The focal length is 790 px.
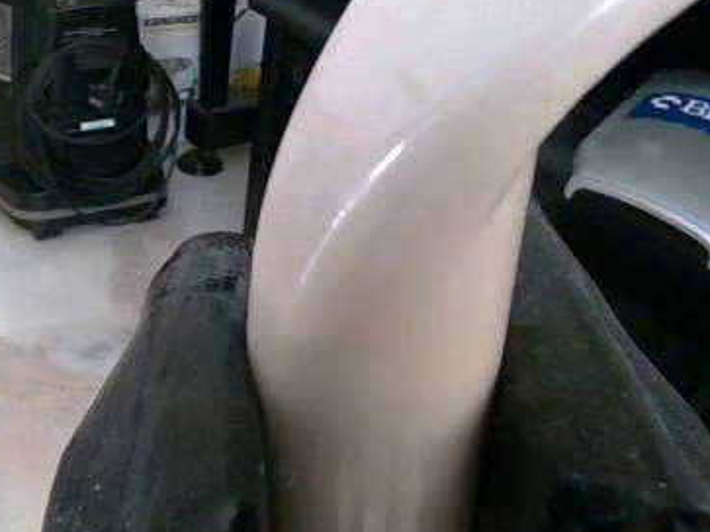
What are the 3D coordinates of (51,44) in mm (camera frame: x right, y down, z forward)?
(-417, -309, 1039)

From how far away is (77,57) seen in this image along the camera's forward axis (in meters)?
1.047

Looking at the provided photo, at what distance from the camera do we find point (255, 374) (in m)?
0.064

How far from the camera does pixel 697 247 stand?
0.632 meters

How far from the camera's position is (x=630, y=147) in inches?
26.56

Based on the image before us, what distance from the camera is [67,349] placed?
1.022 meters

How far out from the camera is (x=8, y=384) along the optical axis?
954 mm

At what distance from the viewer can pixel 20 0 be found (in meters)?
1.045

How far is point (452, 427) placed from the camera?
0.065 metres

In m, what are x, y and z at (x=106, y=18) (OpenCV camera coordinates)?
(-0.350, -0.352, 1.073)

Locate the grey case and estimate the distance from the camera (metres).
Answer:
(703, 171), 0.664 metres

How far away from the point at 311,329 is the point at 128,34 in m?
1.143

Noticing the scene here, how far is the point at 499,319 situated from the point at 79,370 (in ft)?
3.319
